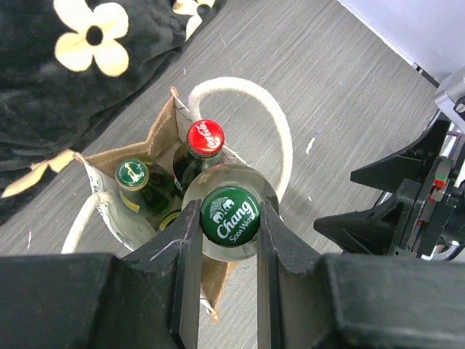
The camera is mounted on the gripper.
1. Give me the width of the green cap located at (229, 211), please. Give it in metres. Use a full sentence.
In reality, the green cap located at (229, 211) is 0.025 m wide.
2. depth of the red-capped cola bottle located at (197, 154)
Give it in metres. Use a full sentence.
Relative to the camera, the red-capped cola bottle located at (197, 154) sits at a depth of 0.211 m.
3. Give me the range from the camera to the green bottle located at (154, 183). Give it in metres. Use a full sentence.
In camera coordinates, the green bottle located at (154, 183) has a depth of 0.306 m.
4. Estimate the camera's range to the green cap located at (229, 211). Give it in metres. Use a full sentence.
Seen from the camera, the green cap located at (229, 211) lies at a depth of 0.117 m.
